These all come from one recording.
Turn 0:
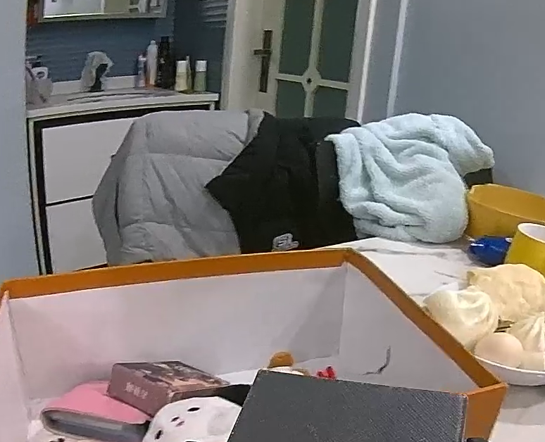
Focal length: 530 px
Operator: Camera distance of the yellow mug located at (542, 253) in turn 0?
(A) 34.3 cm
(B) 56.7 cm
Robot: (B)
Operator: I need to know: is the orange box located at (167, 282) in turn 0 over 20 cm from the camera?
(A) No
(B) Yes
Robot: (B)
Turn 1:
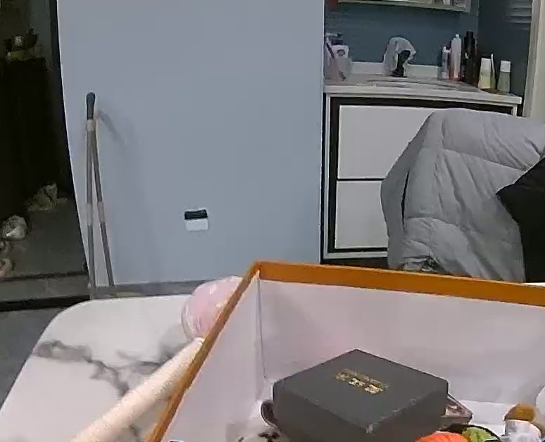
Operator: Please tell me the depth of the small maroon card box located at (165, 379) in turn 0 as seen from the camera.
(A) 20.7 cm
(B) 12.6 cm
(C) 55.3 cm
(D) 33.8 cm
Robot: (D)
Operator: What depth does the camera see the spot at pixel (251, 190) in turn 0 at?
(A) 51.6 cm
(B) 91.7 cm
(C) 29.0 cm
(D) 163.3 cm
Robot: (B)
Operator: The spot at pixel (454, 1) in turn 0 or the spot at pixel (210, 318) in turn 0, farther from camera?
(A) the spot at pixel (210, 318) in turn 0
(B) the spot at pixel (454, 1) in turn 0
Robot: (B)
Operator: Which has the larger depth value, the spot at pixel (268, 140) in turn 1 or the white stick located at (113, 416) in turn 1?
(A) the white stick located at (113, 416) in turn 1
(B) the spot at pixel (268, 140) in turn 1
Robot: (B)
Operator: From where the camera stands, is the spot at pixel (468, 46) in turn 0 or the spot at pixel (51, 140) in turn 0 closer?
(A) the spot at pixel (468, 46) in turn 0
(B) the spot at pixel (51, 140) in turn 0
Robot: (A)
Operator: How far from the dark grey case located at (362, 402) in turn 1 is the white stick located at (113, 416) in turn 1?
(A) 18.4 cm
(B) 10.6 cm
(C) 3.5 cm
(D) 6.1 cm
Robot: (A)
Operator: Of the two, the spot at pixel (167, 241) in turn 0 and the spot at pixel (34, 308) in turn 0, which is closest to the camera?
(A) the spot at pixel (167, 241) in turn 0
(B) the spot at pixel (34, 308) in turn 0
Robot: (B)
